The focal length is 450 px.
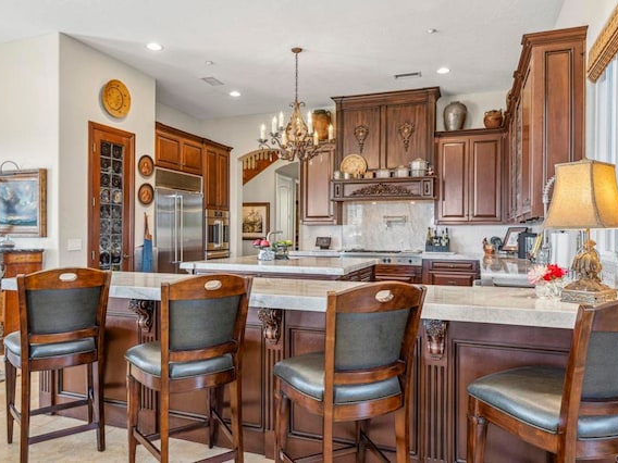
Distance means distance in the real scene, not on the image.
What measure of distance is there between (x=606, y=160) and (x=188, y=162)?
5.12m

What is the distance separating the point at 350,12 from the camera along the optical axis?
3.83 meters

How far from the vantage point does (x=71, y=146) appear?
4350mm

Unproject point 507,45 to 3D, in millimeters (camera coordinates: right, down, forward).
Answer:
(1962, -1845, 4469)

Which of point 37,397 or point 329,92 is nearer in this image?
point 37,397

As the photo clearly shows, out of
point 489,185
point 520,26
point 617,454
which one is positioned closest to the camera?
point 617,454

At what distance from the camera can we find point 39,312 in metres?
2.07

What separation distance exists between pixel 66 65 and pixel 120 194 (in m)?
1.41

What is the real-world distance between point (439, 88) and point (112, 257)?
448 cm

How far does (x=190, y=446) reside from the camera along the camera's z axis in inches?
94.9

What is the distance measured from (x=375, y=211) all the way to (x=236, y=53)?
2987 millimetres

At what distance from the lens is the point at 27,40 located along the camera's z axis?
4384mm

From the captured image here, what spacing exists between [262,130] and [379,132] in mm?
2431

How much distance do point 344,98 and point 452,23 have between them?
91.5 inches

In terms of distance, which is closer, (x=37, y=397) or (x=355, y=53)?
(x=37, y=397)

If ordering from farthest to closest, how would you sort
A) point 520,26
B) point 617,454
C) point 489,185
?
point 489,185
point 520,26
point 617,454

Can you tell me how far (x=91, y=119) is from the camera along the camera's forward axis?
4.57m

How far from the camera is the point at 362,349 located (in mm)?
1570

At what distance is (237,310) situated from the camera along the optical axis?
1.93 metres

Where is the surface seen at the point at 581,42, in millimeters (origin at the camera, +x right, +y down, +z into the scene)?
(1709, -1184, 2845)

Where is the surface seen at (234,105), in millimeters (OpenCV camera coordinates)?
(-1111, -1871, 6652)

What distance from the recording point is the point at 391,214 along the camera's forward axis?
21.3 feet

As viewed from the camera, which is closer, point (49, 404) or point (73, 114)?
point (49, 404)
